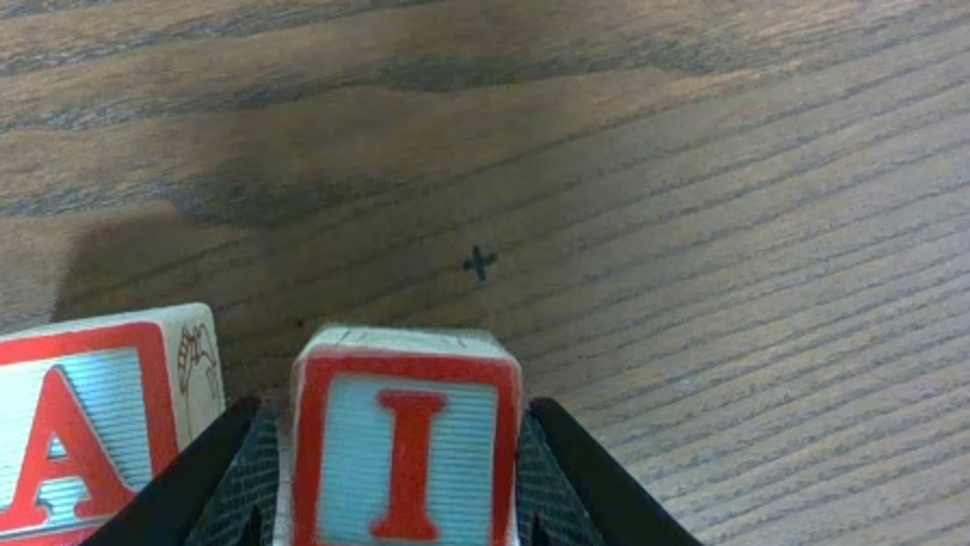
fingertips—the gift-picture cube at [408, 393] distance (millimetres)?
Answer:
9
